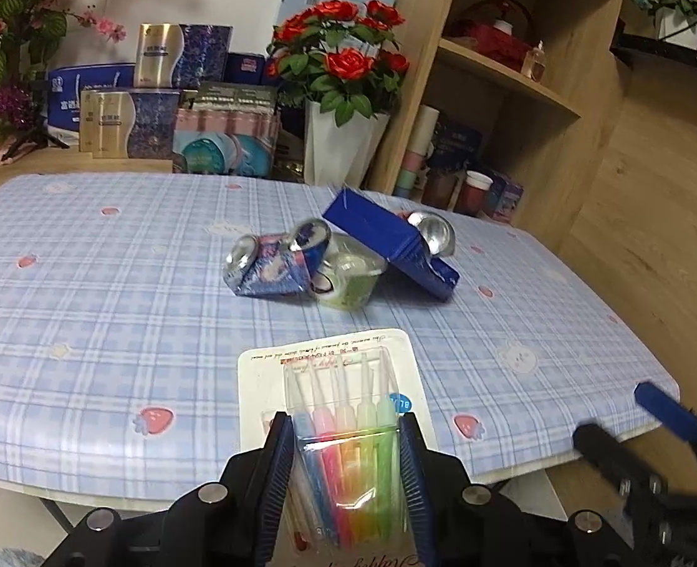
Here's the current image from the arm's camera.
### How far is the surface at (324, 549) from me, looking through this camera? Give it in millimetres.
95

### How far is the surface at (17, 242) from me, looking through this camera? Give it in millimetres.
362

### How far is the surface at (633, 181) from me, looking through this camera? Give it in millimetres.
715

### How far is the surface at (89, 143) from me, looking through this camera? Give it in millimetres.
734

